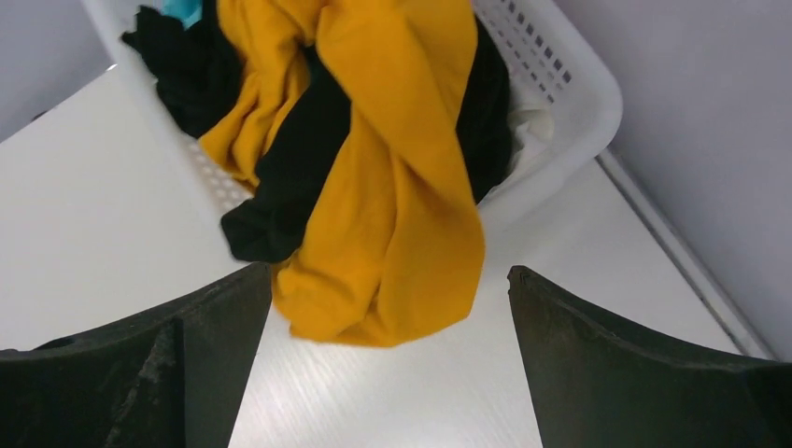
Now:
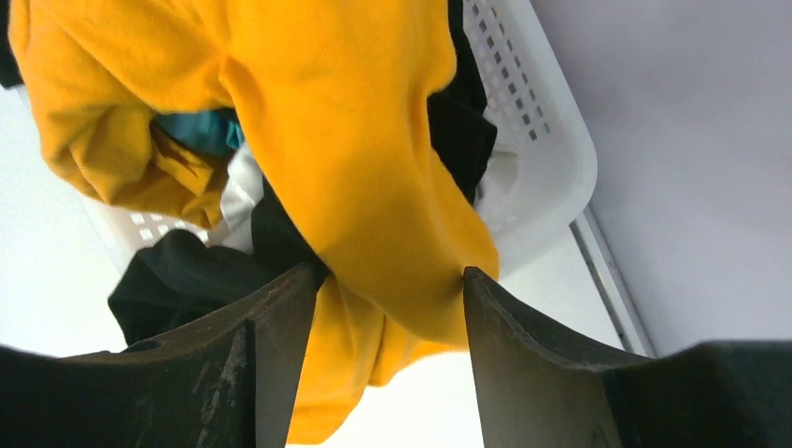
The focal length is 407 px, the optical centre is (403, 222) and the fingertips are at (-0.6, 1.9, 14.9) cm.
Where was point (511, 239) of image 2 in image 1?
[549, 166]
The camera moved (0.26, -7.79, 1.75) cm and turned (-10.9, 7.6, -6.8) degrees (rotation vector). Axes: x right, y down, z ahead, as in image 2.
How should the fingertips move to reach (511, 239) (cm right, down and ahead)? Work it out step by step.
Match in image 1: (549, 166)
Lens distortion: small
With the camera's turn undone = (549, 166) rotated by (10.9, -7.6, 6.8) degrees = (505, 103)
Shift in y = 103 − 239 = -136 px
Pixels from centre = 103 − 222 = -119 px
Depth = (focal length × move down − pixels from centre × move ahead) ÷ shift = (407 × (-7.79) − (-119) × 1.75) ÷ (-136) = (-3170.53 − (-208.25)) ÷ (-136) = -2962.28 ÷ (-136) = 21.8 cm
Right of the camera = (x − centre x) × depth ÷ focal length = (511 − 403) × 21.8 ÷ 407 = 5.8 cm
Down from the camera = (y − centre y) × depth ÷ focal length = (239 − 222) × 21.8 ÷ 407 = 0.9 cm
Offset = (right, down, depth) − fingertips = (5.8, 0.9, 21.8) − (-0.6, 1.9, 14.9) = (6.4, -1.0, 6.9) cm
If I closed now, would that point be between the fingertips? no
